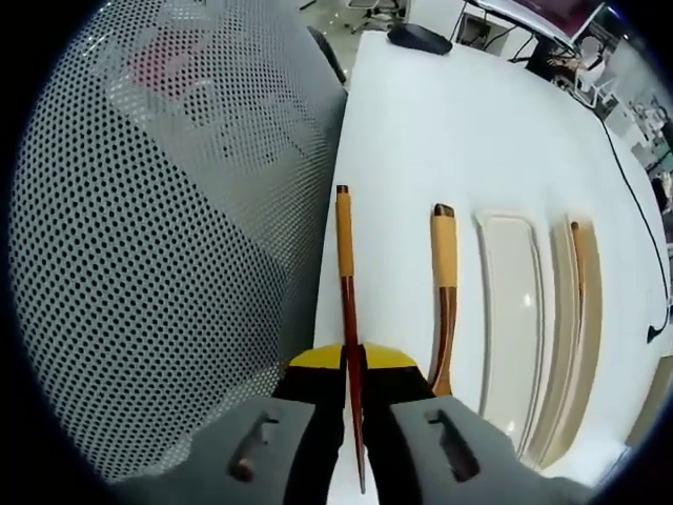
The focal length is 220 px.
Operator: What is the distance between the camera and the point at (162, 304)?
Robot: Around 2.6 inches.
Operator: Based on this photo, what's the distance between the point at (371, 92) and the point at (284, 130)?
Robot: Around 4.7 inches.
Operator: What's the z-distance of the point at (165, 329) from the camera?
Robot: Around 2.5 inches.
